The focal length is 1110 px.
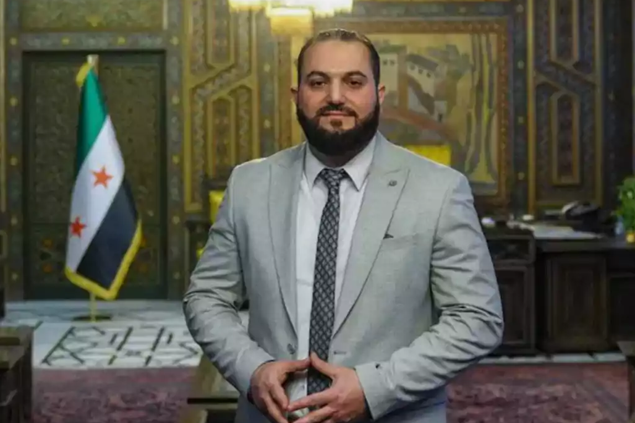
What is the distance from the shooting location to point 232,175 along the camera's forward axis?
210 centimetres

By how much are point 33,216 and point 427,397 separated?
25.9 ft

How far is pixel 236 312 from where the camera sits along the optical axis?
2.03 m

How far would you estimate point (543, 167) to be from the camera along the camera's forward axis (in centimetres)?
937

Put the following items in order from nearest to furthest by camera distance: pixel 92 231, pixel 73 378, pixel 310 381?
pixel 310 381 < pixel 73 378 < pixel 92 231

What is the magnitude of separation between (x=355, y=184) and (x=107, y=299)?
675 cm

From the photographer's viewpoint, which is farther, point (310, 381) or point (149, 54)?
point (149, 54)

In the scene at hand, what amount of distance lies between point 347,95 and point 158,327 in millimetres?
6528

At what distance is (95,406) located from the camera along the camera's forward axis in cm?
581

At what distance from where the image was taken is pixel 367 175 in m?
1.99

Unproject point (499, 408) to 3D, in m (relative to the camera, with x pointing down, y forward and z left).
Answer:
(1.02, 5.74, -0.94)

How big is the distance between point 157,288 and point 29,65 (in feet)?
7.11

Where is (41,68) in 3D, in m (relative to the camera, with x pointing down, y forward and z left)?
(-1.20, 9.30, 2.33)

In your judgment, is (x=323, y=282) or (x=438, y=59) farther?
(x=438, y=59)

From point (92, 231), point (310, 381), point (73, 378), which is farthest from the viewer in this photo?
point (92, 231)

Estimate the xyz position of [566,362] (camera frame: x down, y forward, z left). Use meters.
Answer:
(0.93, 6.89, -1.55)

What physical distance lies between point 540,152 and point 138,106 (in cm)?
342

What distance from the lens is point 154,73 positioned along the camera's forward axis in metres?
9.32

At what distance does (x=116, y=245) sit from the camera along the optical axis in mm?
8332

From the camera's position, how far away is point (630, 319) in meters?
7.11

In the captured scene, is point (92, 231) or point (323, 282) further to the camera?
point (92, 231)

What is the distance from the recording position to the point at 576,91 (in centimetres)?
932

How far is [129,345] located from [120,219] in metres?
1.18
